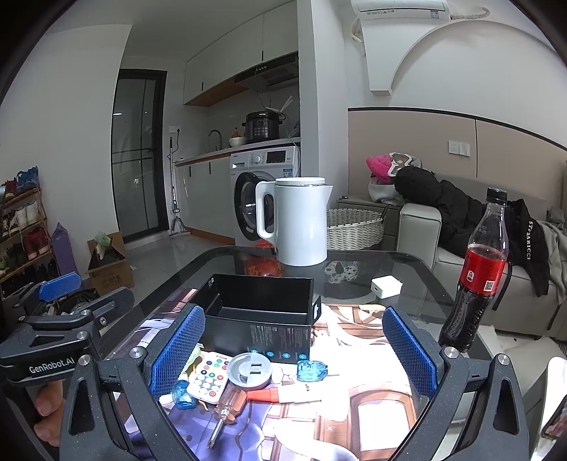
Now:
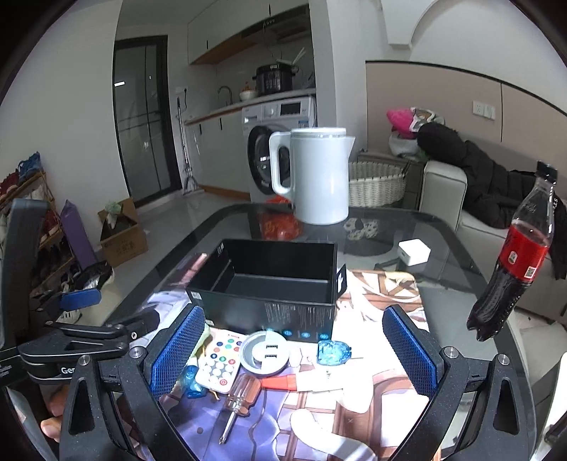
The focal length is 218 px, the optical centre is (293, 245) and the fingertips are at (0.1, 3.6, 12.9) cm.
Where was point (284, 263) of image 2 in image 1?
[267, 295]
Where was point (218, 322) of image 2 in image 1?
[208, 345]
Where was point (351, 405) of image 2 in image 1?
[329, 414]
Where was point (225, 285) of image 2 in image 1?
[215, 313]
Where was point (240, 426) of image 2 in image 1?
[227, 434]
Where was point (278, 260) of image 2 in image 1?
[261, 292]
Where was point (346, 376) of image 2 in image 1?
[324, 390]
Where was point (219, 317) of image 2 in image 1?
[208, 341]
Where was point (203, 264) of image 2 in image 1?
[193, 296]
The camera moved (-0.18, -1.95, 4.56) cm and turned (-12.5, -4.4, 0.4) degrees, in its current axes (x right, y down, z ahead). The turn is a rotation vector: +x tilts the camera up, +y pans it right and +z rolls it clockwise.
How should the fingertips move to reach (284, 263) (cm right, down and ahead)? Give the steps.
Same point in image 1: (267, 295)
Lens distortion: too large to triangulate
Estimated depth: about 33.0 cm
Right of the camera = (x - centre x) * depth / focal length = (284 - 293) * 33.0 / 218 = -1.4 cm
Down from the camera = (y - centre y) * depth / focal length = (263 - 245) * 33.0 / 218 = 2.7 cm
Offset = (right, down, depth) - fingertips = (-1.4, 2.7, 33.0) - (0.1, 3.6, 12.9) = (-1.5, -0.9, 20.1) cm
Is that point where the fingertips would close? no
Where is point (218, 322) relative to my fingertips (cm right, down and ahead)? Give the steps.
Same point in image 1: (208, 345)
Lens distortion: too large to triangulate
Estimated depth: about 25.6 cm
Right of the camera: about -9.6 cm
Down from the camera: about 9.8 cm
Offset = (right, down, depth) - fingertips = (-9.6, 9.8, 25.6) - (0.1, 3.6, 12.9) = (-9.7, 6.2, 12.7) cm
Is that point where the fingertips would close? no
